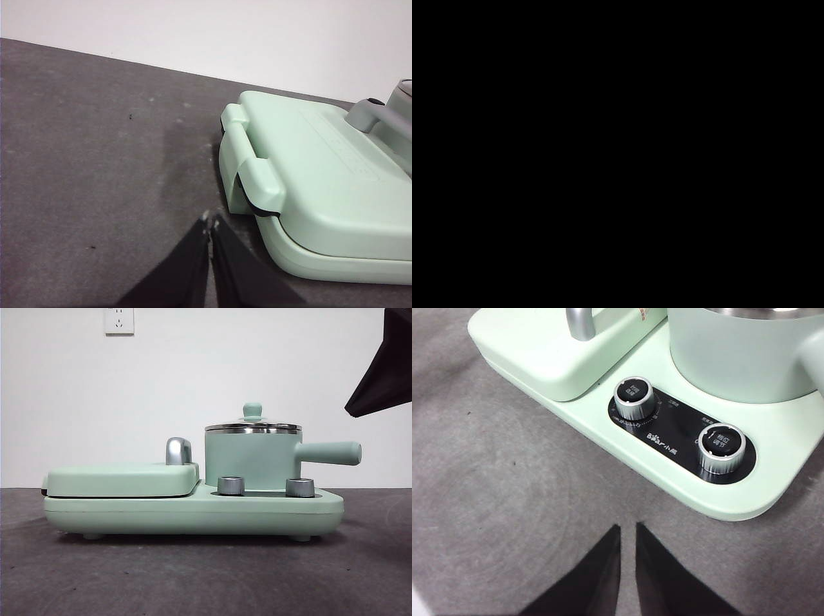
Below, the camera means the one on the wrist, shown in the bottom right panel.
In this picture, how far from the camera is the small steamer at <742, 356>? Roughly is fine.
8 in
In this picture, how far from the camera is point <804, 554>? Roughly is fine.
9 in
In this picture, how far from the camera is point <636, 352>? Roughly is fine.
12 in
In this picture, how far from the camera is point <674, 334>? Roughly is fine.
10 in
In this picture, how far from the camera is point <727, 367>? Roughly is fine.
9 in
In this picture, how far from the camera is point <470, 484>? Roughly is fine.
13 in
